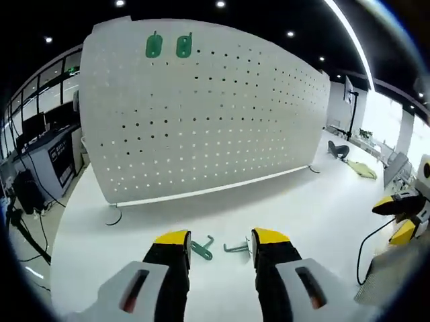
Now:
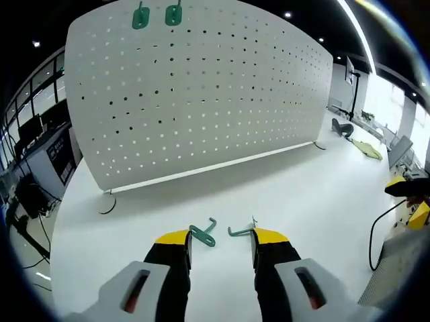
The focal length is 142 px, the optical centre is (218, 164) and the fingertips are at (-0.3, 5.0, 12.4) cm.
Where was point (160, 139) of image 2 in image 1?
[166, 163]
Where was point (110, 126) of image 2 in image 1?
[122, 147]
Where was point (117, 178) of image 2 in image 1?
[124, 194]
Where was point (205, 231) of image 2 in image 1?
[204, 246]
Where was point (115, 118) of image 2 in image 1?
[127, 141]
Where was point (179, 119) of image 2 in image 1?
[184, 147]
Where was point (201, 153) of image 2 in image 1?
[203, 177]
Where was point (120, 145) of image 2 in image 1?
[130, 165]
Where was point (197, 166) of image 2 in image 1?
[198, 188]
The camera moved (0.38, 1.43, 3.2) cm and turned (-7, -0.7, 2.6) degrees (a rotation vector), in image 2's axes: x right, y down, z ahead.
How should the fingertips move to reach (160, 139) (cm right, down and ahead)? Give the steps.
In image 1: (166, 163)
Lens distortion: small
Without the rotation = (166, 163) rotated by (7, 0.7, -2.6) degrees = (167, 148)
Parallax in y = 148 - 139 = 9 px, too small to triangulate
Estimated depth ≈ 23.2 cm
Right of the camera ≈ -10.2 cm
Down from the camera ≈ -4.4 cm
Offset = (right, down, depth) - fingertips = (-10.2, -4.4, 23.2) - (-0.3, 5.0, 12.4) = (-9.9, -9.4, 10.8) cm
Between the fingers? no
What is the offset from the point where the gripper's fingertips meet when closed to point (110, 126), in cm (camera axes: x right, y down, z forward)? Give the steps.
In image 1: (122, 147)
Lens distortion: too large to triangulate
Estimated depth ≈ 17.7 cm
Right of the camera ≈ -17.7 cm
Down from the camera ≈ -6.2 cm
Offset = (right, down, depth) - fingertips = (-17.7, -6.2, 17.7) - (-0.3, 5.0, 12.4) = (-17.4, -11.2, 5.3) cm
Between the fingers? no
